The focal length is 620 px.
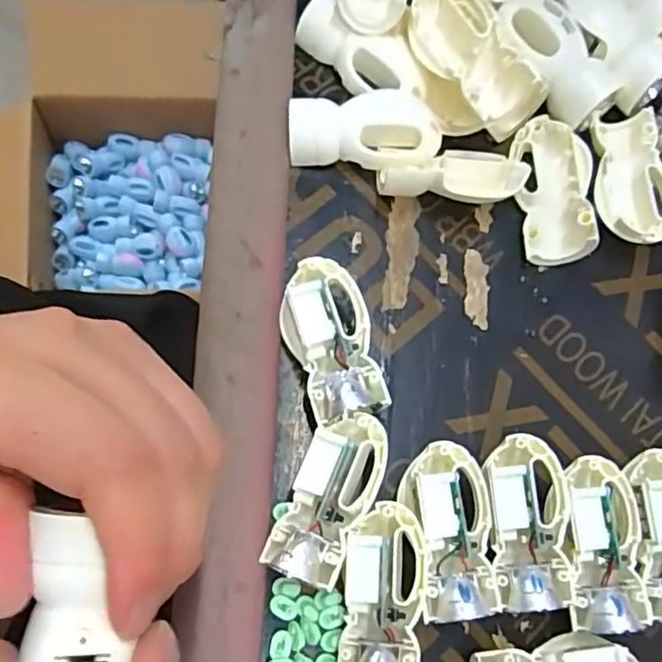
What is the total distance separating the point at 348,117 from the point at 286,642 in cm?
22.1

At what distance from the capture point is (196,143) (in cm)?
101.0

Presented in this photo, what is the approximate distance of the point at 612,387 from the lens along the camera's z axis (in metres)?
0.27

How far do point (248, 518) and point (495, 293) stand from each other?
14.7cm

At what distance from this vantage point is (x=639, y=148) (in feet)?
1.00

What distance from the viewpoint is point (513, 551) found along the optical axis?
0.786 ft

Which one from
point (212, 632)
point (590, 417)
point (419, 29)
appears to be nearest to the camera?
point (212, 632)

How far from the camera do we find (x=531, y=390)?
0.27m

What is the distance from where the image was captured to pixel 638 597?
0.23 meters

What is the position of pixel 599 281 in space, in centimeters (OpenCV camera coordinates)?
(12.4, -2.1, 29.3)

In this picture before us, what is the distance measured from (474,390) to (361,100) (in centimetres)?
13.7

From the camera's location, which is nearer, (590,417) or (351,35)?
(590,417)

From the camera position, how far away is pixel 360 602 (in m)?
0.21

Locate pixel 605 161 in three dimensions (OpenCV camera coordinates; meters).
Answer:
(0.125, -0.074, 0.298)

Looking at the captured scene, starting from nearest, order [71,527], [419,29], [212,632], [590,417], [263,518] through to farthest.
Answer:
[71,527] → [212,632] → [263,518] → [590,417] → [419,29]

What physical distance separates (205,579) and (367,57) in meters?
0.23

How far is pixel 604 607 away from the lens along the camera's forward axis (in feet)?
0.73

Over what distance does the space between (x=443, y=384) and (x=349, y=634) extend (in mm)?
110

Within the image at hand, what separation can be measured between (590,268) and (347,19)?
0.16m

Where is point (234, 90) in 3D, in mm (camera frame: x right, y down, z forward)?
(-42, -102, 294)

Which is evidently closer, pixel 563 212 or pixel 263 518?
pixel 263 518

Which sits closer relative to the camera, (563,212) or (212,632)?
(212,632)

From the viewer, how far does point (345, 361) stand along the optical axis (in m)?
0.25
